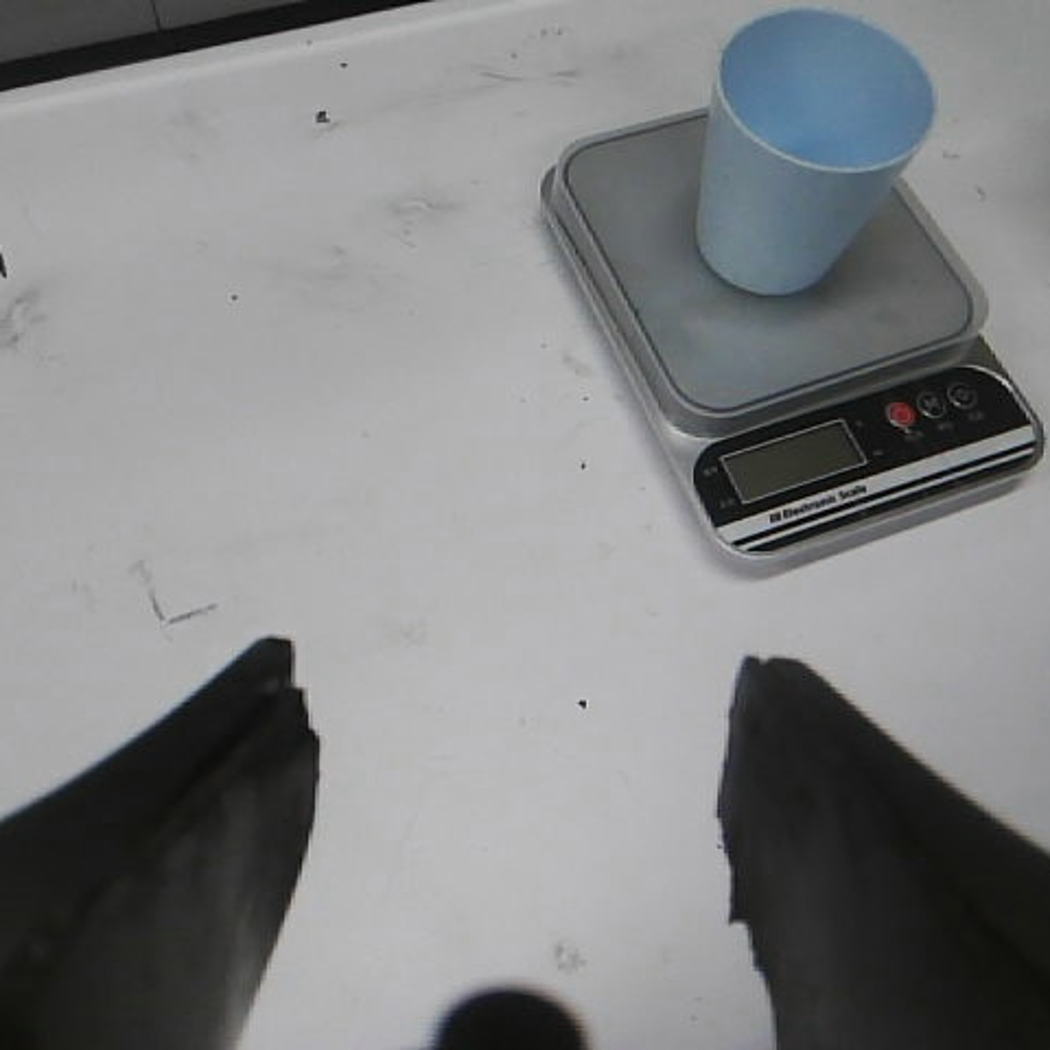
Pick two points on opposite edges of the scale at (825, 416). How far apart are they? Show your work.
Real size ≈ 14.7 cm
Edge pixels: (639, 392), (944, 239)
Size in the image = √((944 − 639)² + (392 − 239)²) = 341 px
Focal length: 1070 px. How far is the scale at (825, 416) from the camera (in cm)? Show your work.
Depth = focal length × real size ÷ size in the image = 1070 × 14.7 ÷ 341 = 46.1 cm
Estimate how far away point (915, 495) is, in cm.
41.0
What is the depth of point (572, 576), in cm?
40.4
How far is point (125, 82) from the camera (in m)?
0.506
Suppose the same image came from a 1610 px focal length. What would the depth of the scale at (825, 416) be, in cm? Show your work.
Depth = focal length × real size ÷ size in the image = 1610 × 14.7 ÷ 341 = 69.4 cm
